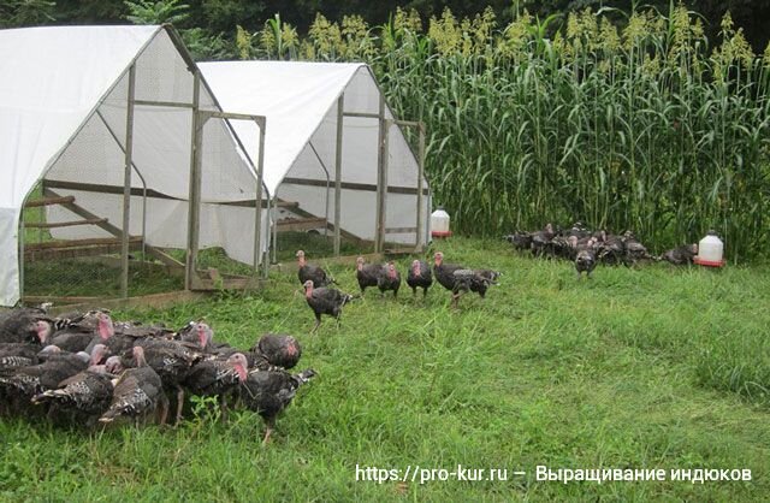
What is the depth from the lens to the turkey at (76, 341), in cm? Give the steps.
Edges: (50, 340), (98, 338)
True size across the line of sight ~ 26.3 cm
Size in the image = sqrt((98 - 50)**2 + (340 - 338)**2) = 48 px
Focal length ~ 1030 px
Depth = focal length * true size / size in the image = 1030 * 26.3 / 48 = 564.4 cm
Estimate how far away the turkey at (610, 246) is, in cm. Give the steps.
Edges: (606, 231), (606, 264)
True size across the line of sight ~ 32.9 cm
Size in the image = 264 - 231 = 33 px
Depth = focal length * true size / size in the image = 1030 * 32.9 / 33 = 1026.9 cm
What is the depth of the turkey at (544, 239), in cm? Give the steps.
Edges: (548, 222), (548, 256)
True size across the line of sight ~ 36.4 cm
Size in the image = 256 - 222 = 34 px
Depth = focal length * true size / size in the image = 1030 * 36.4 / 34 = 1102.7 cm
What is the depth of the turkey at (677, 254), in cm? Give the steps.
Edges: (661, 257), (697, 253)
True size across the line of sight ~ 37.6 cm
Size in the image = sqrt((697 - 661)**2 + (257 - 253)**2) = 36 px
Depth = focal length * true size / size in the image = 1030 * 37.6 / 36 = 1075.8 cm
